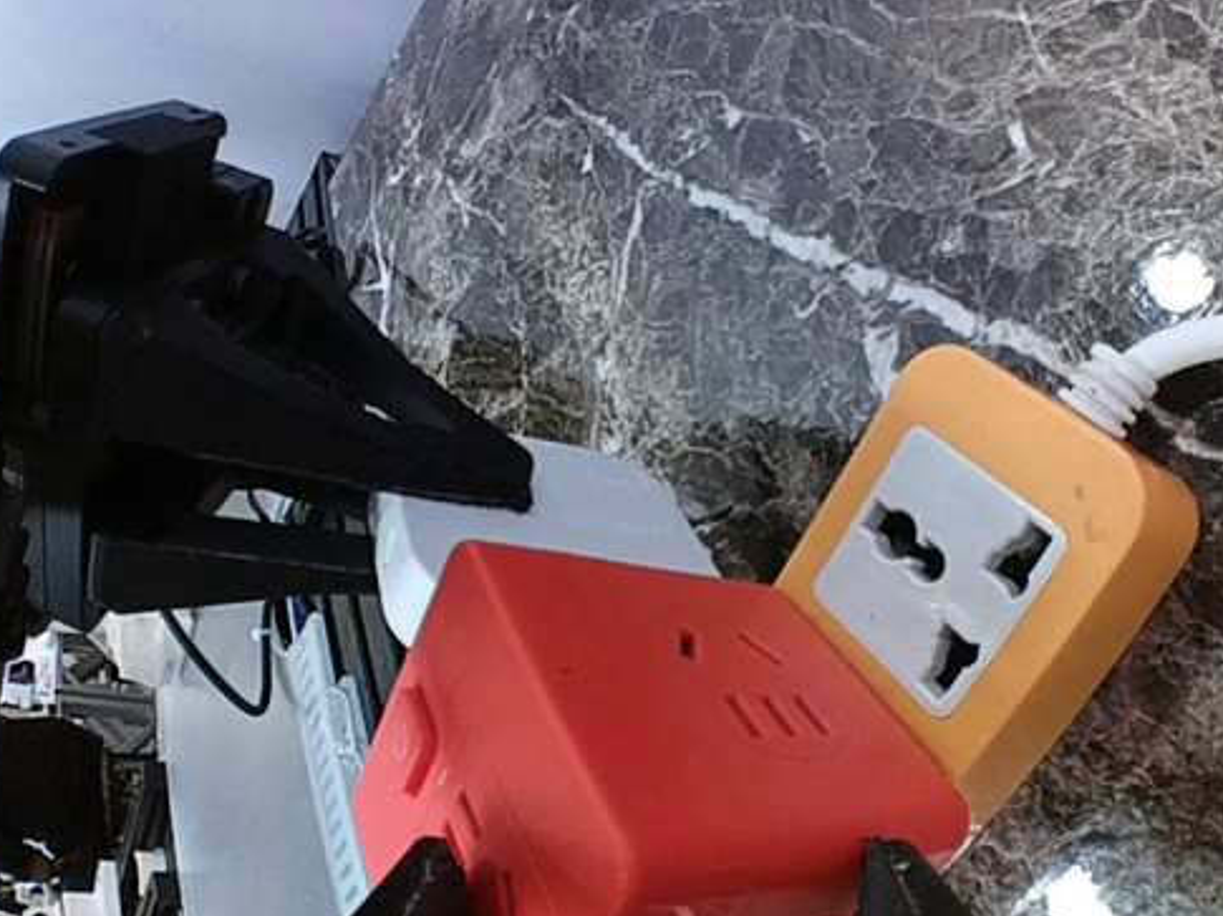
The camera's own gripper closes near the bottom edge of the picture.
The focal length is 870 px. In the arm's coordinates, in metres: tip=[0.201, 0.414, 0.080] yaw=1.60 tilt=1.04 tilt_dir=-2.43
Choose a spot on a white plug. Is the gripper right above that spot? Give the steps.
White plug: at (601, 505)
Where the gripper would land: (667, 883)
Gap right in the picture ≈ -0.053 m
Gap up in the picture ≈ 0.060 m
Picture right, in the arm's axes = (cos(yaw), sin(yaw)) = (cos(1.60), sin(1.60)) = (-0.029, 1.000)
Picture up, in the arm's axes = (-sin(yaw), cos(yaw)) = (-1.000, -0.029)
Move = gap right × picture right + gap up × picture up = -0.053 × (-0.029, 1.000) + 0.060 × (-1.000, -0.029) = (-0.058, -0.055) m
New position = tip + move = (0.201, 0.414) + (-0.058, -0.055) = (0.143, 0.359) m
Length of the move = √((-0.058)² + (-0.055)²) = 0.080 m
Lined up (within 0.02 m)? 0.080 ≥ 0.02, so no
